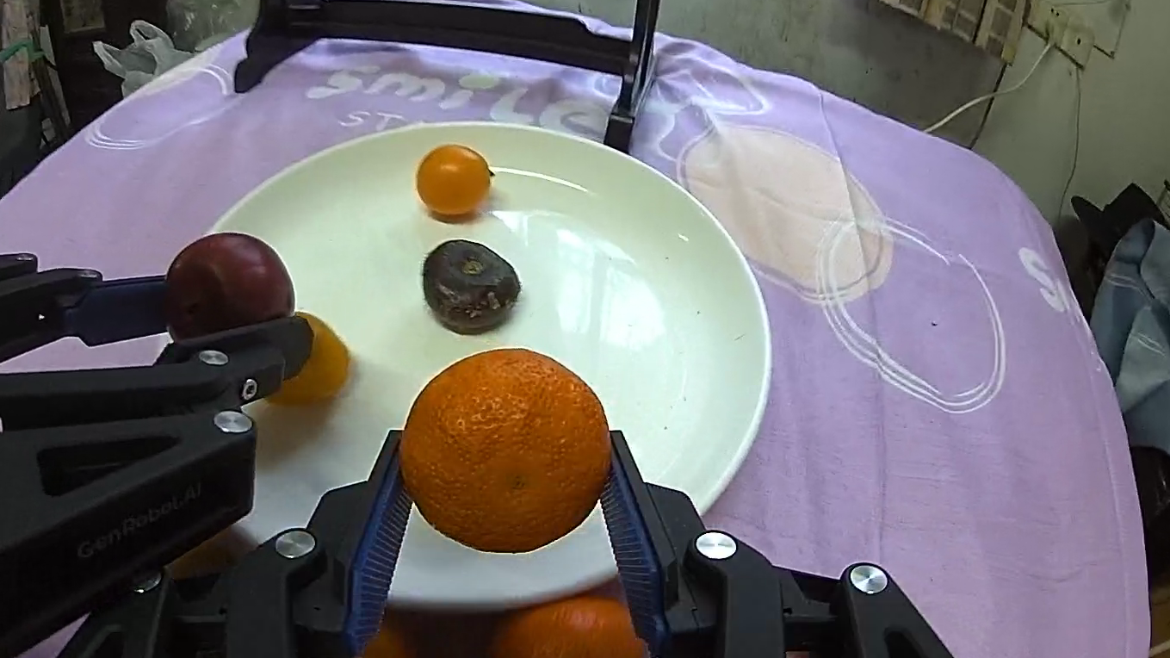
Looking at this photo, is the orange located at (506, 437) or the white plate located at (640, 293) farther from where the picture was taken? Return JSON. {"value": "white plate"}
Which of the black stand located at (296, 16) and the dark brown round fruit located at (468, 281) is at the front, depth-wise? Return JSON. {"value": "dark brown round fruit"}
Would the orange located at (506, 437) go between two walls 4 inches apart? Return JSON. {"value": true}
